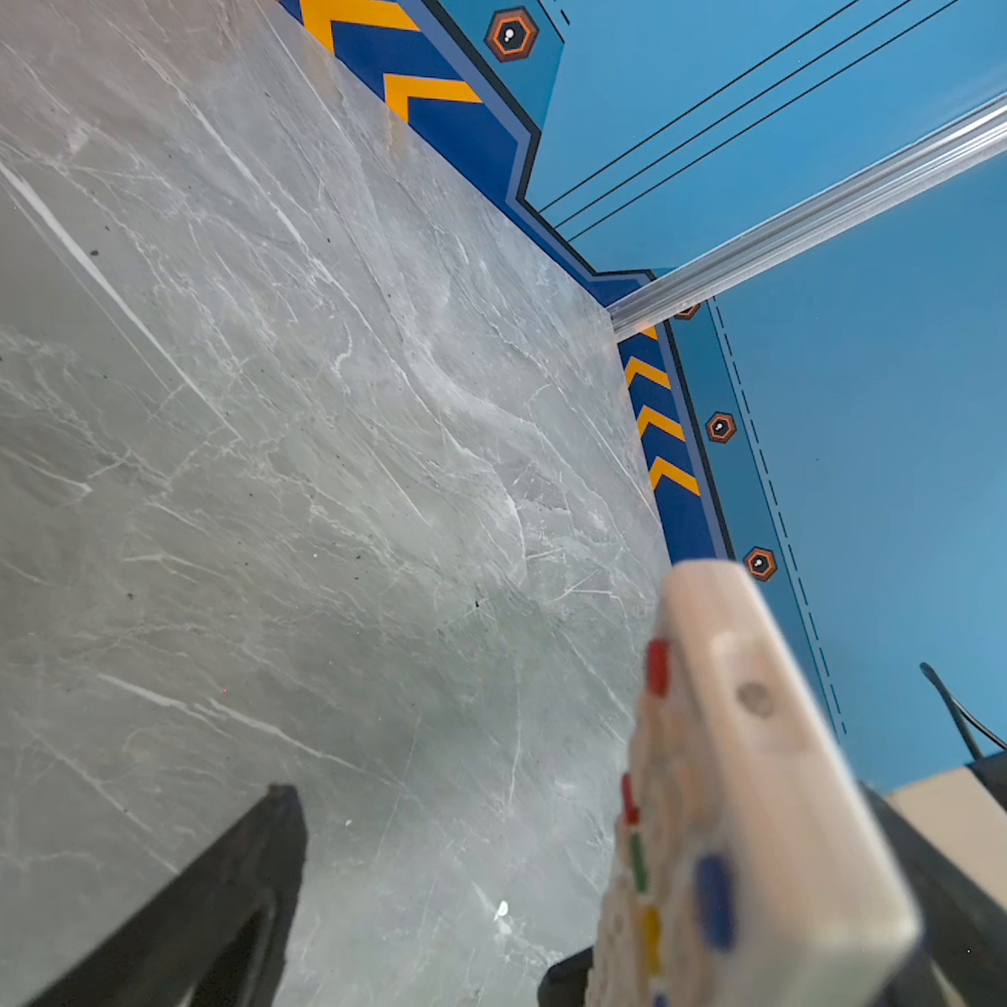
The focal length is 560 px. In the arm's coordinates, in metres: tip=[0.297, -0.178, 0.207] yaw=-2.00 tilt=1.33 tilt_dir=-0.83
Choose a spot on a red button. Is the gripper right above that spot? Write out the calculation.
Red button: pixel (655, 644)
Where the gripper would land: (32, 883)
Gap right in the picture ≈ -0.014 m (measured in the arm's xy plane; from this camera angle, the point appears right of the landing spot)
Gap up in the picture ≈ 0.018 m
Picture right, in the arm's axes = (cos(yaw), sin(yaw)) = (cos(-2.00), sin(-2.00)) = (-0.416, -0.909)
Picture up, in the arm's axes = (-sin(yaw), cos(yaw)) = (0.909, -0.416)
Move = gap right × picture right + gap up × picture up = -0.014 × (-0.416, -0.909) + 0.018 × (0.909, -0.416) = (0.022, 0.005) m
Target = tip + move = (0.297, -0.178) + (0.022, 0.005) = (0.319, -0.173) m
Distance to move = √(0.022² + 0.005²) = 0.023 m
Lined up (within 0.02 m)? 0.023 ≥ 0.02, so no
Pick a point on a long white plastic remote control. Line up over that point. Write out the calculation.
Long white plastic remote control: pixel (756, 904)
Where the gripper would land: (32, 883)
Gap right in the picture ≈ -0.027 m (measured in the arm's xy plane; from this camera angle, the point appears right of the landing spot)
Gap up in the picture ≈ -0.013 m
Picture right, in the arm's axes = (cos(yaw), sin(yaw)) = (cos(-2.00), sin(-2.00)) = (-0.416, -0.909)
Picture up, in the arm's axes = (-sin(yaw), cos(yaw)) = (0.909, -0.416)
Move = gap right × picture right + gap up × picture up = -0.027 × (-0.416, -0.909) + (-0.013) × (0.909, -0.416) = (-0.001, 0.030) m
Target = tip + move = (0.297, -0.178) + (-0.001, 0.030) = (0.296, -0.148) m
Distance to move = √((-0.001)² + 0.030²) = 0.030 m
Lined up before the move (within 0.02 m)? 0.030 ≥ 0.02, so no
